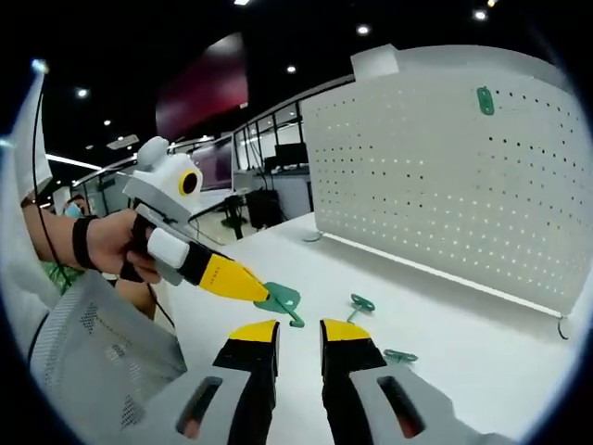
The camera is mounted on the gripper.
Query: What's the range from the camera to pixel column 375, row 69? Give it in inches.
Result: approx. 72.4 inches
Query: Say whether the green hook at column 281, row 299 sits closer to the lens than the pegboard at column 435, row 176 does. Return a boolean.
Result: true
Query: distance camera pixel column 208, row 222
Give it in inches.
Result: approx. 143.3 inches
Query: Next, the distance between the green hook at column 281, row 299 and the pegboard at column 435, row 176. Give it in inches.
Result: approx. 11.9 inches
